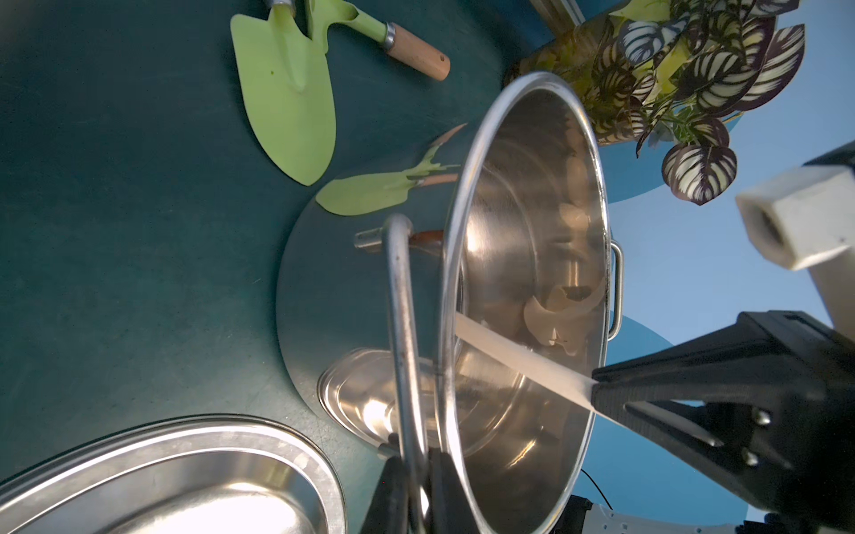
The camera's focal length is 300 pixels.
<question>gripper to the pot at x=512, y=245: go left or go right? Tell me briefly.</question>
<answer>Right, judging by the image.</answer>
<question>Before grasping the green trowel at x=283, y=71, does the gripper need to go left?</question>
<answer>yes</answer>
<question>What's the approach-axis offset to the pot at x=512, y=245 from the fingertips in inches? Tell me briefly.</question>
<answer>8.9 inches from the fingertips.</answer>
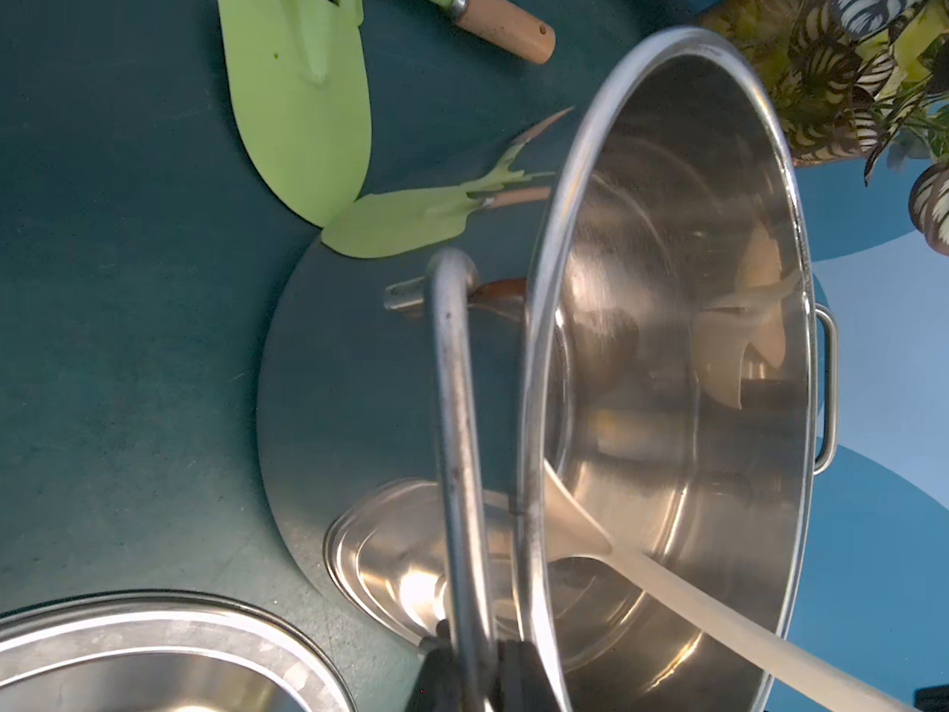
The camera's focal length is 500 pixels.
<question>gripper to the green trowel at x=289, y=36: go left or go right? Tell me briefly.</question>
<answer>Left, judging by the image.</answer>
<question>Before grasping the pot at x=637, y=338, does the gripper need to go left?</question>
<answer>no</answer>
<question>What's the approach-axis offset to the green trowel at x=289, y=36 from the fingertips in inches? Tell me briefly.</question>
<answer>7.9 inches from the fingertips.</answer>
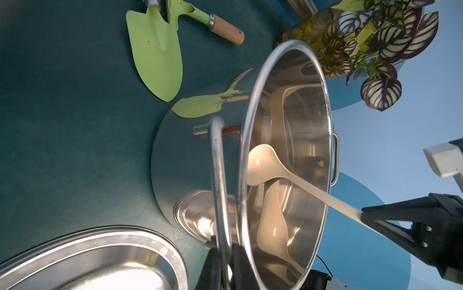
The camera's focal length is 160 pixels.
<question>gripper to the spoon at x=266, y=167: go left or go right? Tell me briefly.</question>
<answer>Right, judging by the image.</answer>
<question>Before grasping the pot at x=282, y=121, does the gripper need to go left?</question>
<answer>no</answer>
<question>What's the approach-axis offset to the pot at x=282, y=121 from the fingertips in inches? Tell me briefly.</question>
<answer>8.5 inches from the fingertips.</answer>
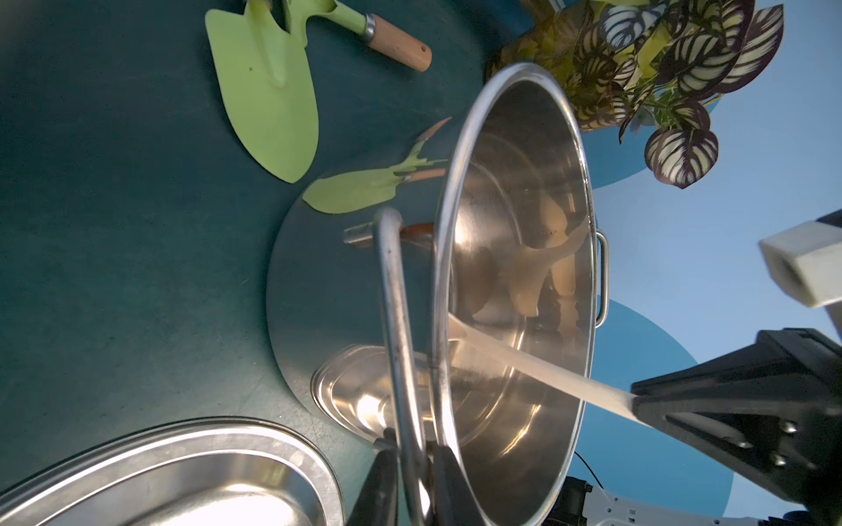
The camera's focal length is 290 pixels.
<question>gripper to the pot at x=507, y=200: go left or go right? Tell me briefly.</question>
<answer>Right, judging by the image.</answer>
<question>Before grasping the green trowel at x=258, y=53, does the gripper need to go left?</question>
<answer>yes</answer>
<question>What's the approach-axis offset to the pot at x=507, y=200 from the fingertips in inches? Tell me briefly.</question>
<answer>8.4 inches from the fingertips.</answer>
